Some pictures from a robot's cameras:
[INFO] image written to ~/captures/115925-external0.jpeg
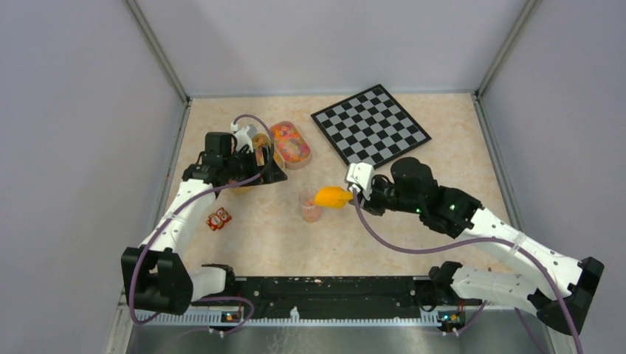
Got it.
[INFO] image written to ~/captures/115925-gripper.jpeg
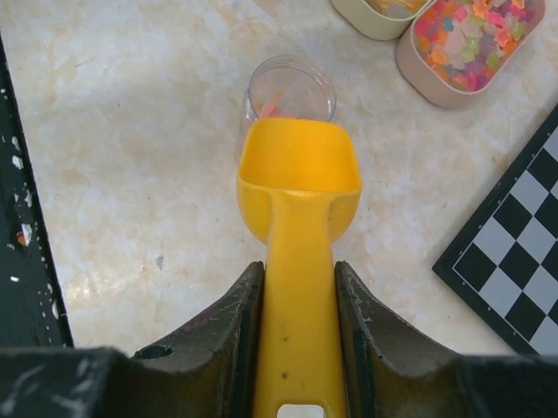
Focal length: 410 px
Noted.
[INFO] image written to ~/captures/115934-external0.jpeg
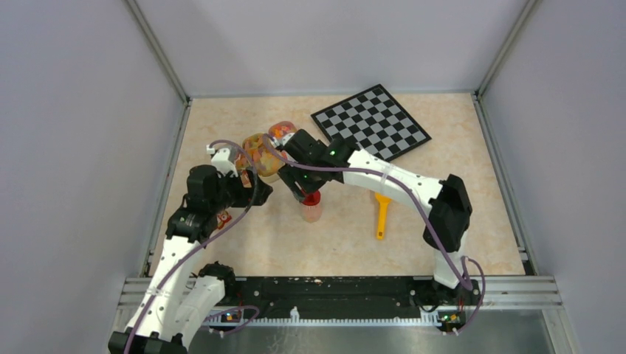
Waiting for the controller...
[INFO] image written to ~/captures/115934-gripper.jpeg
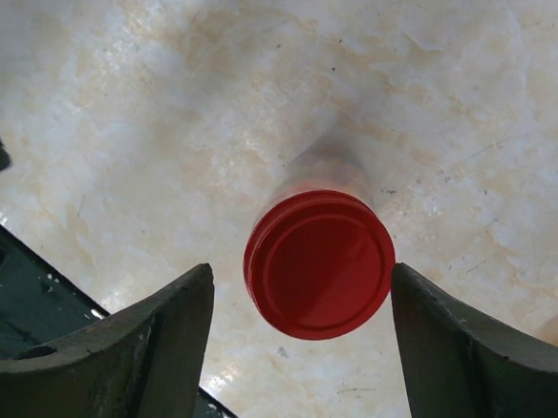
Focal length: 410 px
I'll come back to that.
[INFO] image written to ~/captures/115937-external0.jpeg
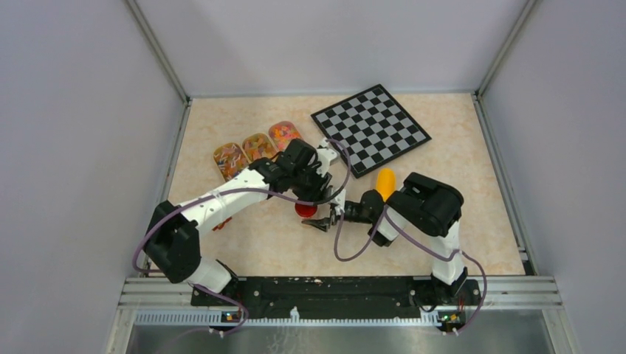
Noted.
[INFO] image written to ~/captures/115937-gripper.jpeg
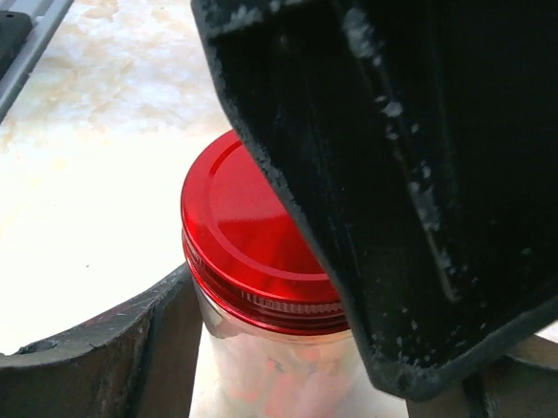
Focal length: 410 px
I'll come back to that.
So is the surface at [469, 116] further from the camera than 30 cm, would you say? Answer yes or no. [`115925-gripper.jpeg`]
Yes.
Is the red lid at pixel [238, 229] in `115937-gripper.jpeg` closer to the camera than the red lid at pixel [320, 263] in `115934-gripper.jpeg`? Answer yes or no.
Yes.
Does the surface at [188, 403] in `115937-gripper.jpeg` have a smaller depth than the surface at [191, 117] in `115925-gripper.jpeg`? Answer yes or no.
Yes.
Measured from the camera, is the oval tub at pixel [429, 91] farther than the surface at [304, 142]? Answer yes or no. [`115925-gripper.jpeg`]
Yes.
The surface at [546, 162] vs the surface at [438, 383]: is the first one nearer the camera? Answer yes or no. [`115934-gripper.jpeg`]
No.
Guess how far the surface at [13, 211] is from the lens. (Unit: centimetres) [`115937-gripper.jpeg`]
24.6
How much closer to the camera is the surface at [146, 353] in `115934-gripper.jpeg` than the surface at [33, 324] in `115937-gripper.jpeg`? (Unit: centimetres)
11.4
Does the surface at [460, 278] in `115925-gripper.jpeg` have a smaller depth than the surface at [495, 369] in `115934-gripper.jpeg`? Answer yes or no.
No.
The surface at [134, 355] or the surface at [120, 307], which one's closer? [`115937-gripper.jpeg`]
surface at [134, 355]
